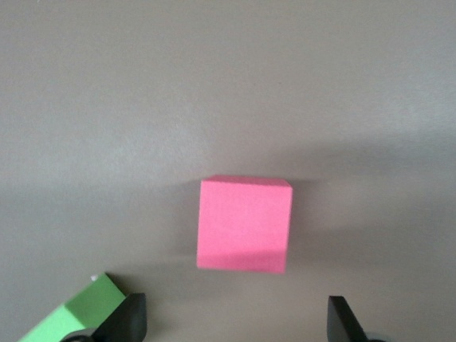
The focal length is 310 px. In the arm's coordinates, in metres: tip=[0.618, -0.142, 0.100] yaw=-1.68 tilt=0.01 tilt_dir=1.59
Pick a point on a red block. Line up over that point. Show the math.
Red block: at (245, 225)
Going straight down, the gripper lands at: (246, 255)
Error right in the image ≈ 0.003 m
Error up in the image ≈ 0.039 m
Image right, in the arm's axes = (cos(yaw), sin(yaw)) = (cos(-1.68), sin(-1.68)) = (-0.109, -0.994)
Image up, in the arm's axes = (-sin(yaw), cos(yaw)) = (0.994, -0.109)
Move = error right * image right + error up * image up = 0.003 * (-0.109, -0.994) + 0.039 * (0.994, -0.109) = (0.038, -0.007) m
New position = tip + move = (0.618, -0.142) + (0.038, -0.007) = (0.656, -0.149) m
Length of the move = sqrt(0.038^2 + (-0.007)^2) = 0.039 m
Lined up before the move (within 0.02 m)? 0.039 >= 0.02, so no
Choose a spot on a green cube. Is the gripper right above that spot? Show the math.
Green cube: at (72, 320)
Going straight down, the gripper lands at: (246, 255)
Error right in the image ≈ -0.120 m
Error up in the image ≈ -0.027 m
Image right, in the arm's axes = (cos(yaw), sin(yaw)) = (cos(-1.68), sin(-1.68)) = (-0.109, -0.994)
Image up, in the arm's axes = (-sin(yaw), cos(yaw)) = (0.994, -0.109)
Move = error right * image right + error up * image up = -0.120 * (-0.109, -0.994) + (-0.027) * (0.994, -0.109) = (-0.014, 0.122) m
New position = tip + move = (0.618, -0.142) + (-0.014, 0.122) = (0.604, -0.020) m
Length of the move = sqrt((-0.014)^2 + 0.122^2) = 0.123 m
Lined up (within 0.02 m)? 0.123 >= 0.02, so no
